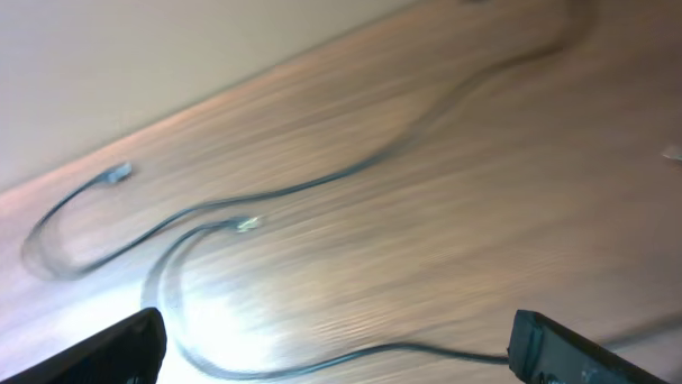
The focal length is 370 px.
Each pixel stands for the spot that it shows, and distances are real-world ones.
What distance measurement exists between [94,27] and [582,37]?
552 millimetres

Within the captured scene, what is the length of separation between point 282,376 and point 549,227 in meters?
0.296

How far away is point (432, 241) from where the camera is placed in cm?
36.7

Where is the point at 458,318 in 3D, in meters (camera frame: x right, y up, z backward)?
(0.109, -0.117, -0.334)

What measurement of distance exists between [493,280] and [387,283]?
101 millimetres

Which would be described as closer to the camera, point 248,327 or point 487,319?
point 487,319

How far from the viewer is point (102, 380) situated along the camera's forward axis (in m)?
0.070

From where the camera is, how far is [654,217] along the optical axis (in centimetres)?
32.3

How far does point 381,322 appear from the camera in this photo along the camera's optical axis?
35.0cm

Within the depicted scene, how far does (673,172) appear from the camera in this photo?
0.333 meters

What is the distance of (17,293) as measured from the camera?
0.486 meters

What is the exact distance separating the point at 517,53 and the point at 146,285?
520 millimetres

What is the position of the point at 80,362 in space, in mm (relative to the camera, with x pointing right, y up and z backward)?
(-46, -30, -64)

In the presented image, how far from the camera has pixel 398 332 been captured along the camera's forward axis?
1.124 ft

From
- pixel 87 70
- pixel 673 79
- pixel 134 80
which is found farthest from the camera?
pixel 134 80

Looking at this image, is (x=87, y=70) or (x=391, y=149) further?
(x=87, y=70)

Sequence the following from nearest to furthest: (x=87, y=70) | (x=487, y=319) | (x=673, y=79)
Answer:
(x=487, y=319) < (x=673, y=79) < (x=87, y=70)

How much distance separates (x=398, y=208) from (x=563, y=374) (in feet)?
1.038

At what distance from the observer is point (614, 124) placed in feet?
1.194

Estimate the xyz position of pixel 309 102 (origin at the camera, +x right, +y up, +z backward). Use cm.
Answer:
(-4.1, 11.7, -47.8)

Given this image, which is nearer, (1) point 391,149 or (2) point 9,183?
(1) point 391,149

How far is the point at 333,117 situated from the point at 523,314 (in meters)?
0.392

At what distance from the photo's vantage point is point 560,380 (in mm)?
76
